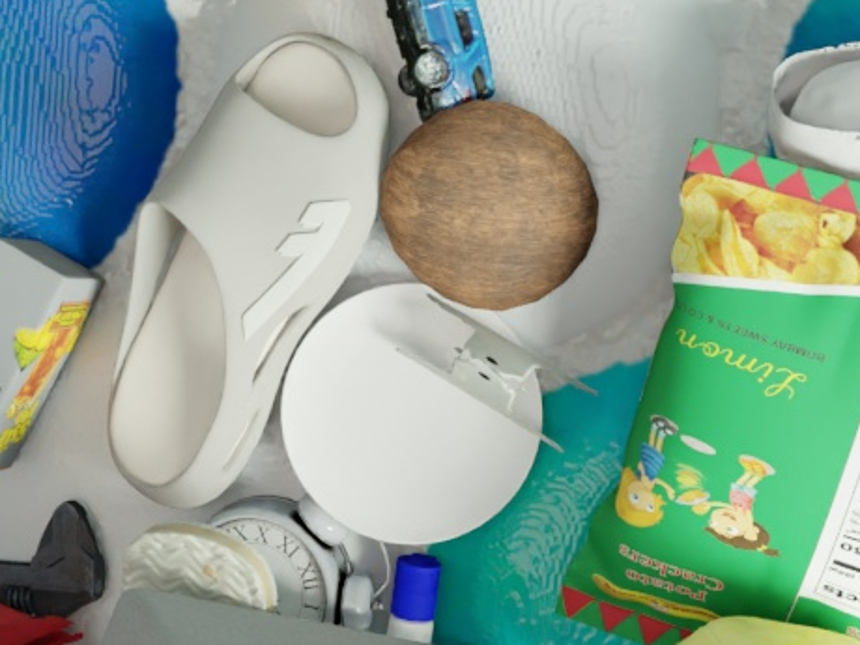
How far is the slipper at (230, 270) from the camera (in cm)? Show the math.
Edge pixels: (350, 47), (121, 474)
Physical size parallel to the image plane ≈ 25.1 cm
Apparent size = sqrt((350 - 121)^2 + (474 - 47)^2) = 485 px
Focal length ≈ 1720 px
Distance = focal length * physical size / apparent size = 1720 * 25.1 / 485 = 89.0 cm
